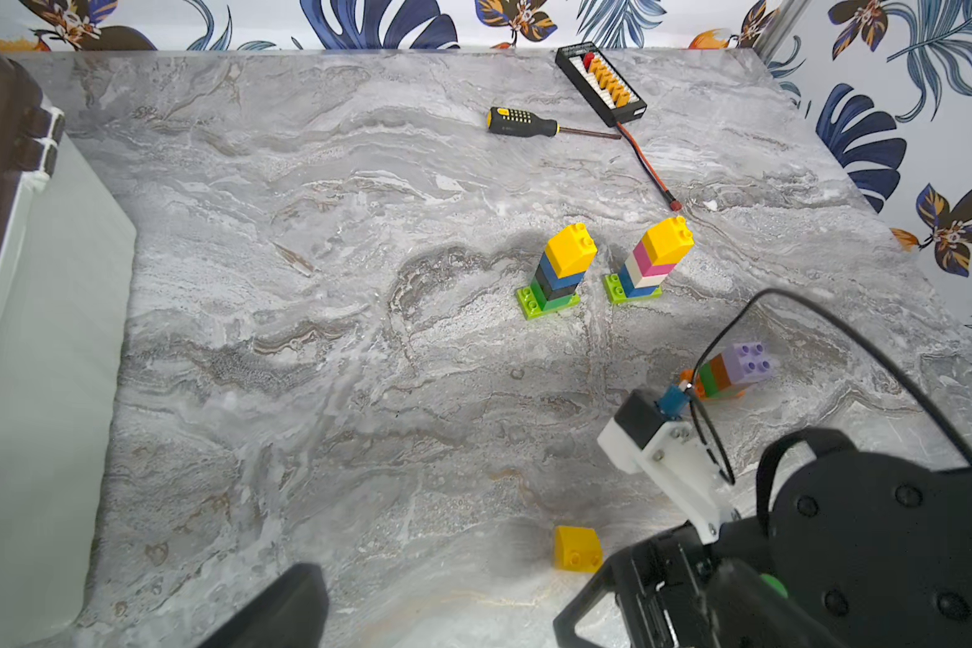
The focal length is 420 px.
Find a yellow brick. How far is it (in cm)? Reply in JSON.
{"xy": [573, 246], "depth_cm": 37.2}
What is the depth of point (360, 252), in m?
0.427
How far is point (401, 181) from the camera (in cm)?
47.6
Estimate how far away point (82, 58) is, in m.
0.458
